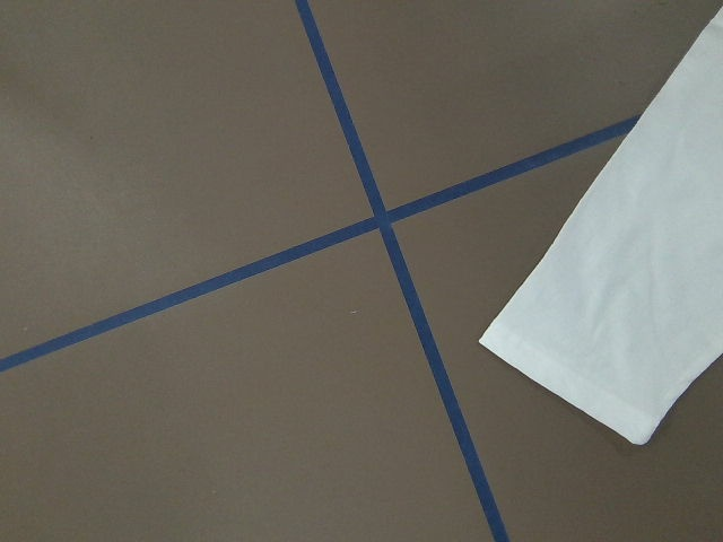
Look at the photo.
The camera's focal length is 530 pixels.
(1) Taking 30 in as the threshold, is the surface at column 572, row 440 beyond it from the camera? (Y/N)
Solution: N.
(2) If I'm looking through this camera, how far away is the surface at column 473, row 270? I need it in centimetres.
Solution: 39.7 cm.
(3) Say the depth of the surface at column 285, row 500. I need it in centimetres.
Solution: 39.7 cm.
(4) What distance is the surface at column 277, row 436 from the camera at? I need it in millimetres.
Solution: 403 mm.
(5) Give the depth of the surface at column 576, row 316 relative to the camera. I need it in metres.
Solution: 0.382 m.
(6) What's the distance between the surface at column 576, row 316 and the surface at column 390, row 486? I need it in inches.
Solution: 7.3 in.
